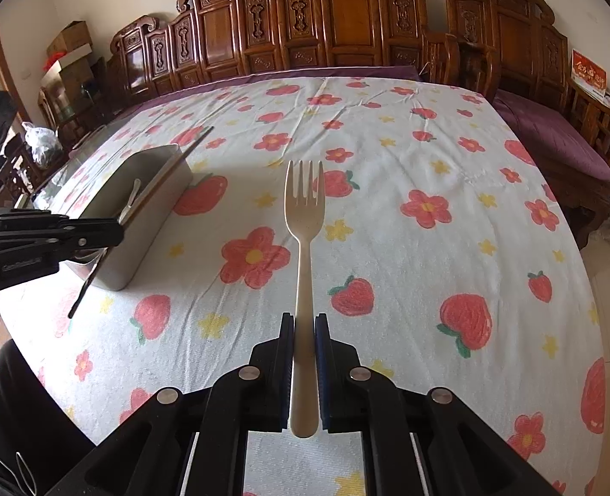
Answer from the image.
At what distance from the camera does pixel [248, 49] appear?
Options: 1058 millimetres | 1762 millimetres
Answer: 1058 millimetres
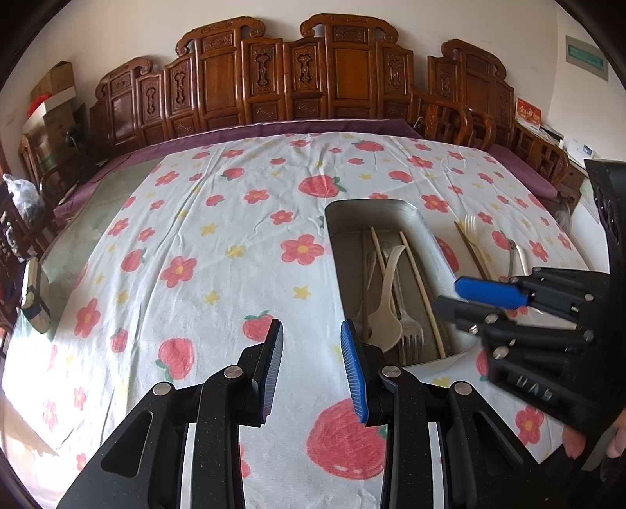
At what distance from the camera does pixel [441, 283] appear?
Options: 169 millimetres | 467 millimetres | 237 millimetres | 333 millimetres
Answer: 237 millimetres
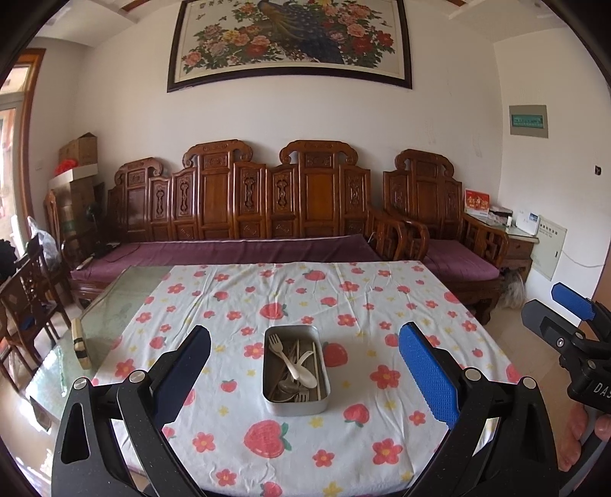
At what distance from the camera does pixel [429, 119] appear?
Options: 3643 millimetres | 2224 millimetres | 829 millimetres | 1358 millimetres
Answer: 1358 millimetres
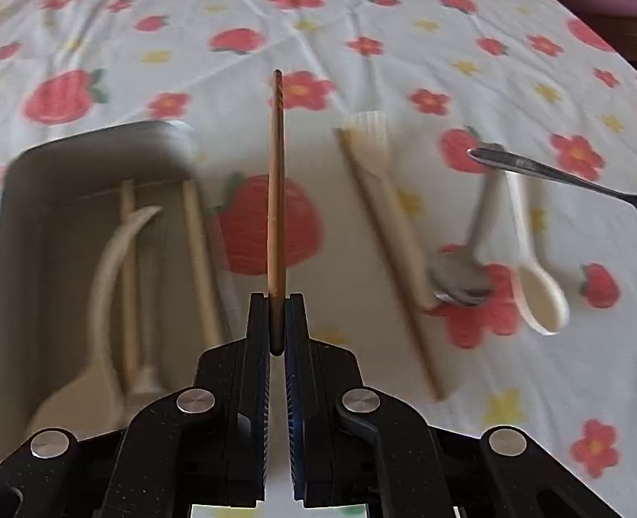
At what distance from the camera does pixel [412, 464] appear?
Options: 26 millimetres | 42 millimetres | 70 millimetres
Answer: 70 millimetres
